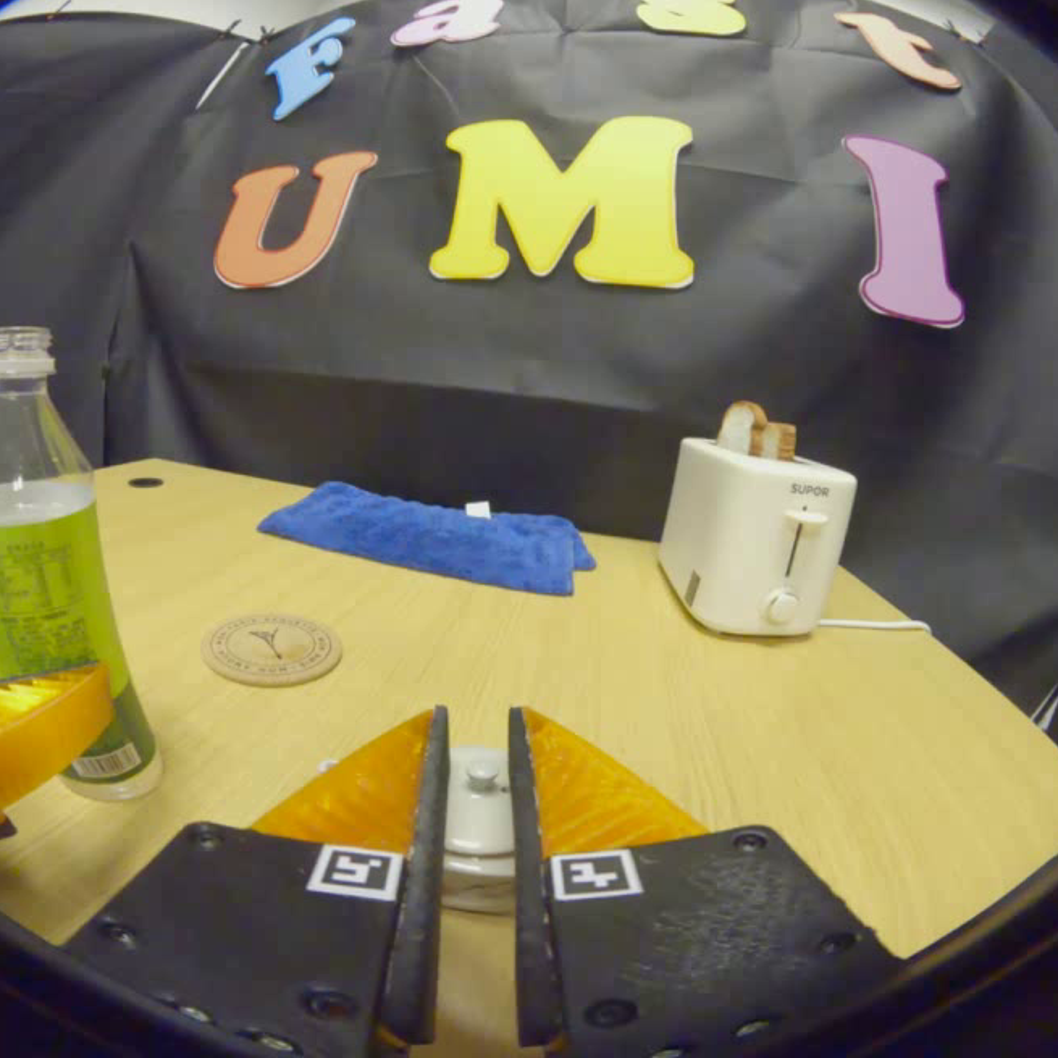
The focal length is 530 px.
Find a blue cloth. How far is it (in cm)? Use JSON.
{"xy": [517, 551], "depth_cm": 55.6}
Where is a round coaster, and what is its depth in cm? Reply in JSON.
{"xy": [265, 648], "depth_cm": 31.4}
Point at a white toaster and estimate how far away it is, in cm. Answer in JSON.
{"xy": [761, 511], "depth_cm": 38.8}
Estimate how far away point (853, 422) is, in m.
0.545
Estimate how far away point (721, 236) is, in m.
0.538
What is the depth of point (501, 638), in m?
0.381
